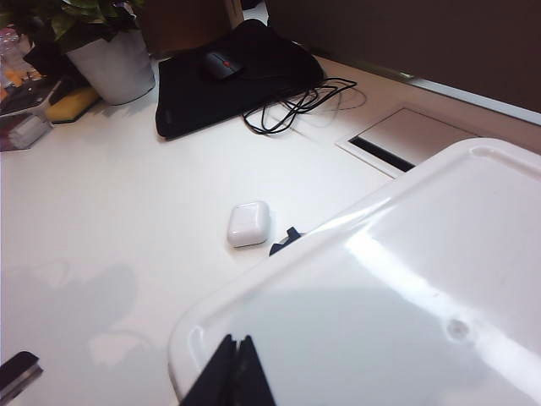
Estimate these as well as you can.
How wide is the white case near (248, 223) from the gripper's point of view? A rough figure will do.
Approximately 44 mm
